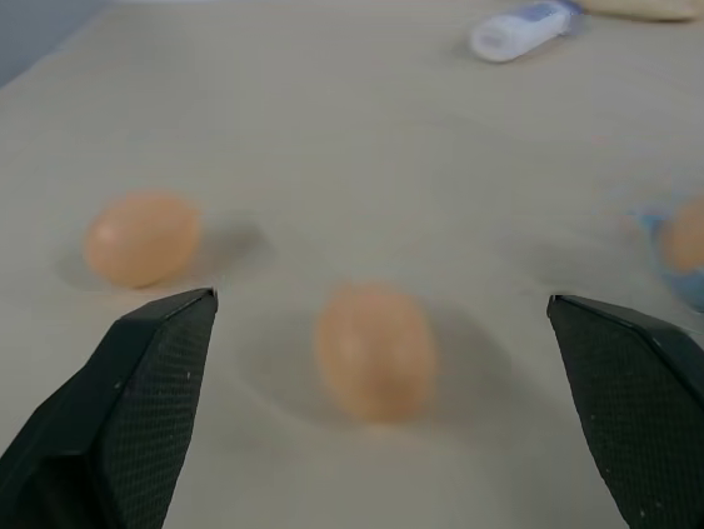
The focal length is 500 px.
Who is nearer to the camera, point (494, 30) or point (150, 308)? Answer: point (150, 308)
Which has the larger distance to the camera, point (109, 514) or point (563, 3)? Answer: point (563, 3)
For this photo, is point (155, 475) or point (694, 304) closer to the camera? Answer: point (155, 475)
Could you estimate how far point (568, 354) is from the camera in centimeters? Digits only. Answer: 9.6
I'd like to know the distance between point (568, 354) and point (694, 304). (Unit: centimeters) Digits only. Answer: 13.4
